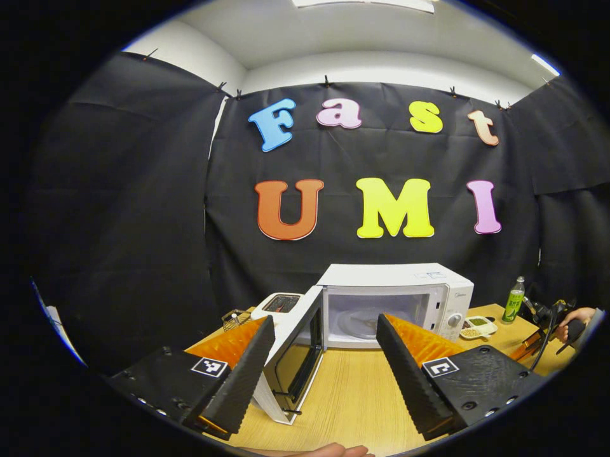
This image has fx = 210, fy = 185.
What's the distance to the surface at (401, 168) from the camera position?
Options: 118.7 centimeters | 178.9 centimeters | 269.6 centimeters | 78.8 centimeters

78.8 centimeters

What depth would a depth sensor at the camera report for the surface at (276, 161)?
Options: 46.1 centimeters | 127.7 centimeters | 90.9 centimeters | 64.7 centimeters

90.9 centimeters

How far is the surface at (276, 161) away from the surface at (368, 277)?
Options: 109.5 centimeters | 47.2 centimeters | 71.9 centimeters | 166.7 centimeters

71.9 centimeters

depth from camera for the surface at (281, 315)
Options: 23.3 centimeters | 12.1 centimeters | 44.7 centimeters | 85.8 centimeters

44.7 centimeters

